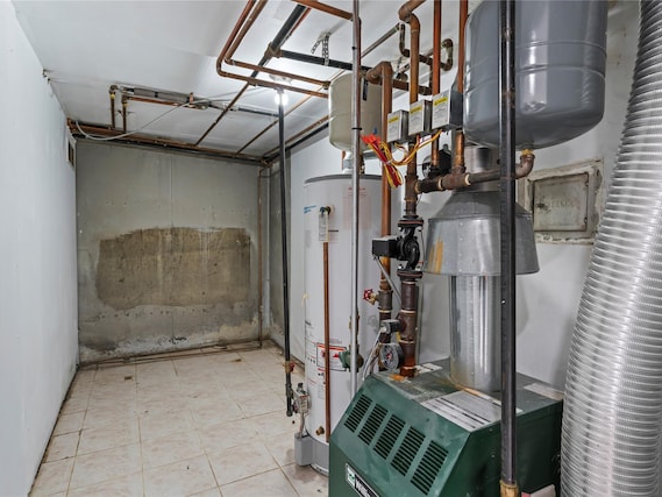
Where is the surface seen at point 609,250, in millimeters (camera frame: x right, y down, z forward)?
(634, 5, 861)

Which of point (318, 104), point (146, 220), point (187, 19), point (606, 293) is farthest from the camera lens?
point (146, 220)

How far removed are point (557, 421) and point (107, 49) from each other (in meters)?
2.86

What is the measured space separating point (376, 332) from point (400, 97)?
1.49m

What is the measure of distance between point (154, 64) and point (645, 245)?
2.73 meters

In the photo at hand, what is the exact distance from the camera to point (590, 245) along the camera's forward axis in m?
1.37

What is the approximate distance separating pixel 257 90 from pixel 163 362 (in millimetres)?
3145

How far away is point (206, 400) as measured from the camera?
129 inches

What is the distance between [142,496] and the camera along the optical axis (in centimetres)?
210

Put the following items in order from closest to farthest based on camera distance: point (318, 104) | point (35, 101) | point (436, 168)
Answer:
point (436, 168) < point (35, 101) < point (318, 104)

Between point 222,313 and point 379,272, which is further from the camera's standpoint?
point 222,313

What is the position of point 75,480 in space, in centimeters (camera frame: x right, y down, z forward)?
(-148, 134, 224)

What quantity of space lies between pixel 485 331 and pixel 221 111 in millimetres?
2945

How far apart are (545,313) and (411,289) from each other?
582 mm

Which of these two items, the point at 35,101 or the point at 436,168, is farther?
the point at 35,101

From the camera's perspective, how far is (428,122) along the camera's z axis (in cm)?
131

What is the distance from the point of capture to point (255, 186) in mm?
5099

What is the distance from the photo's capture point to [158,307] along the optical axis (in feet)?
15.1

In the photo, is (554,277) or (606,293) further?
(554,277)

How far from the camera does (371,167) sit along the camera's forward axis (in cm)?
270

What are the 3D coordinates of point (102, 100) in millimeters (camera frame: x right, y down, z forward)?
(-1847, -1198, 3146)

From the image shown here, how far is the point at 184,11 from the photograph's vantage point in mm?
1895

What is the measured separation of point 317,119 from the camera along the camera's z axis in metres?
3.46
